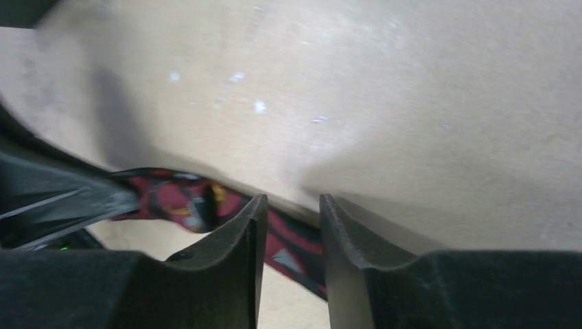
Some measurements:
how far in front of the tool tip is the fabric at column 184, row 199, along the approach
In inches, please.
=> 0.8
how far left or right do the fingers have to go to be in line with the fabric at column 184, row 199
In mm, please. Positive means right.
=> -69
